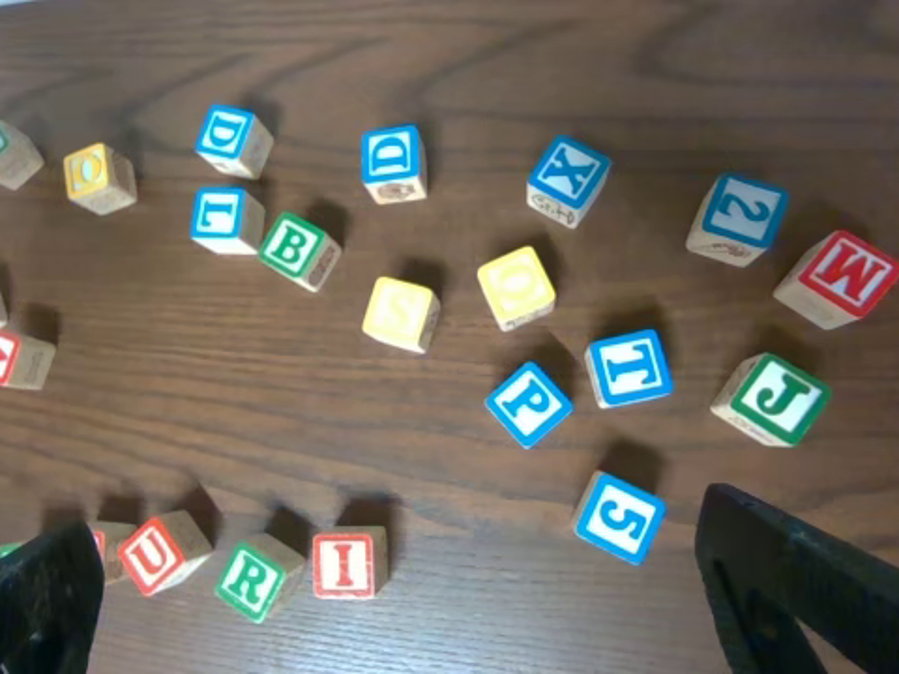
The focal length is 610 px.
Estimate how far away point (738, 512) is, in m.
0.085
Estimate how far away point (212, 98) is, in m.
0.393
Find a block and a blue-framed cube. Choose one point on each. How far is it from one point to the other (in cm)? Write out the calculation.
Block: pixel (843, 274), depth ≈ 26.1 cm
Blue-framed cube: pixel (527, 403), depth ≈ 28.3 cm
Gap in the image plane ≈ 14.5 cm
Depth gap = 28.3 − 26.1 = 2.2 cm
Straight-line distance = √(gap in the image plane² + depth gap²) = √(14.5² + 2.2²) = 14.7 cm
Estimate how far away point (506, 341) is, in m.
0.321
